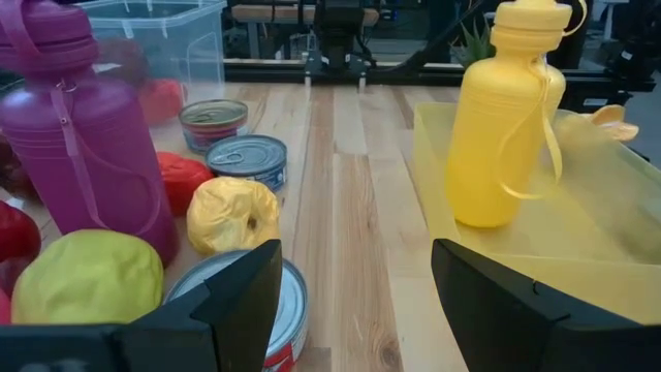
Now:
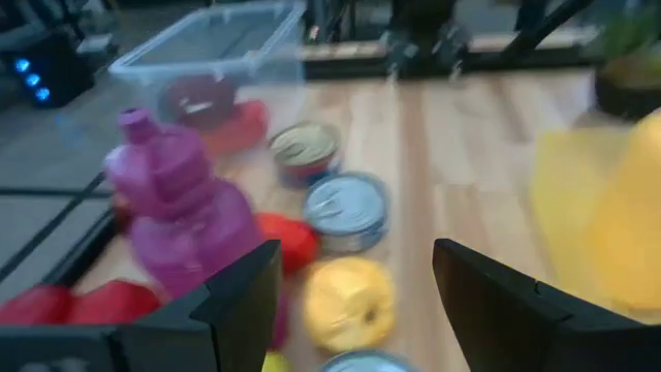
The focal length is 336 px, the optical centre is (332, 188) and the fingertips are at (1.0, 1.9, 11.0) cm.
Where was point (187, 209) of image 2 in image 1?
[67, 70]
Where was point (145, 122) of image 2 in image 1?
out of view
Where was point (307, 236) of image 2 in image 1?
[204, 172]
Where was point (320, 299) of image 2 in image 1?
[201, 201]
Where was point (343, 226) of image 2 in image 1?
[242, 170]
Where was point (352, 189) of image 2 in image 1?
[256, 146]
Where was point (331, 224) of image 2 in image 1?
[230, 168]
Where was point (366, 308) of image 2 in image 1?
[248, 212]
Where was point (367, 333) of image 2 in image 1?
[248, 238]
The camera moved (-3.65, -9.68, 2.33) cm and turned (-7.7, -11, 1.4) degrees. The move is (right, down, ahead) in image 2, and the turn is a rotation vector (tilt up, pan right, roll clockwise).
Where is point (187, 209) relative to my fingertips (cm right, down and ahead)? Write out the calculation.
In image 1: (67, 70)
Lens distortion: small
Corrected for the turn = (67, 70) rotated by (7.7, 11, -1.4) degrees = (145, 40)
Disparity in y = 40 - 209 = -169 px
Pixels from centre = 40 - 188 = -148 px
Depth = (focal length · move down - pixels from centre · move ahead) / disparity = (336 · (-9.68) - (-148) · 2.33) / (-169) = (-3252.48 - (-344.84)) / (-169) = -2907.64 / (-169) = 17.2 cm
Right of the camera = (x - centre x) · depth / focal length = (187 - 332) · 17.2 / 336 = -7.4 cm
Down from the camera = (y - centre y) · depth / focal length = (209 - 188) · 17.2 / 336 = 1.1 cm
Offset = (right, down, depth) - fingertips = (-7.4, 1.1, 17.2) - (1.0, 1.9, 11.0) = (-8.4, -0.8, 6.2) cm
Between the fingers? no
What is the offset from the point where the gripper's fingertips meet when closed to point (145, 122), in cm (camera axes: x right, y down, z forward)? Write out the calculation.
In image 1: out of view, so can't triangulate
Estimated depth ≈ 15.2 cm
Right of the camera = (x - centre x) · depth / focal length = (145 - 332) · 15.2 / 336 = -8.5 cm
Down from the camera = (y - centre y) · depth / focal length = (122 - 188) · 15.2 / 336 = -3.0 cm
Offset = (right, down, depth) - fingertips = (-8.5, -3.0, 15.2) - (1.0, 1.9, 11.0) = (-9.5, -4.9, 4.2) cm
Between the fingers? no
